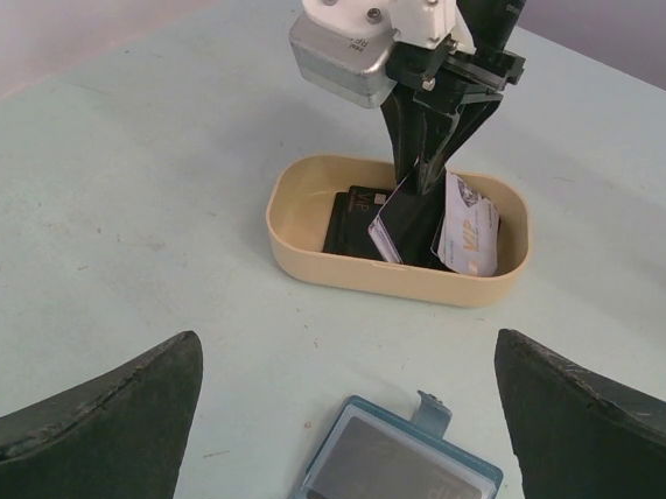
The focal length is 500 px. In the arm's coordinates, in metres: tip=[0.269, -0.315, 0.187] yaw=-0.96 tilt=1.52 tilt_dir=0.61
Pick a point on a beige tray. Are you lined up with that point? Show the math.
Beige tray: at (321, 175)
Where the gripper would land, going straight down: (341, 490)
Offset right in the picture ~ -0.020 m
Offset up in the picture ~ 0.238 m
Picture right, in the arm's axes = (cos(yaw), sin(yaw)) = (cos(-0.96), sin(-0.96)) = (0.574, -0.819)
Picture up, in the arm's axes = (-sin(yaw), cos(yaw)) = (0.819, 0.574)
Move = offset right * picture right + offset up * picture up = -0.020 * (0.574, -0.819) + 0.238 * (0.819, 0.574) = (0.183, 0.153) m
New position = tip + move = (0.269, -0.315) + (0.183, 0.153) = (0.452, -0.162) m
Distance to move = sqrt(0.183**2 + 0.153**2) = 0.239 m
Lined up (within 0.02 m)? 0.239 >= 0.02, so no
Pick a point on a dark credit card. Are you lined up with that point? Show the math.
Dark credit card: at (383, 489)
Where the gripper would land, going straight down: (341, 490)
Offset right in the picture ~ 0.024 m
Offset up in the picture ~ 0.001 m
Picture right, in the arm's axes = (cos(yaw), sin(yaw)) = (cos(-0.96), sin(-0.96)) = (0.574, -0.819)
Picture up, in the arm's axes = (-sin(yaw), cos(yaw)) = (0.819, 0.574)
Move = offset right * picture right + offset up * picture up = 0.024 * (0.574, -0.819) + 0.001 * (0.819, 0.574) = (0.015, -0.019) m
New position = tip + move = (0.269, -0.315) + (0.015, -0.019) = (0.284, -0.334) m
Distance to move = sqrt(0.015**2 + (-0.019)**2) = 0.024 m
Lined up (within 0.02 m)? 0.024 >= 0.02, so no
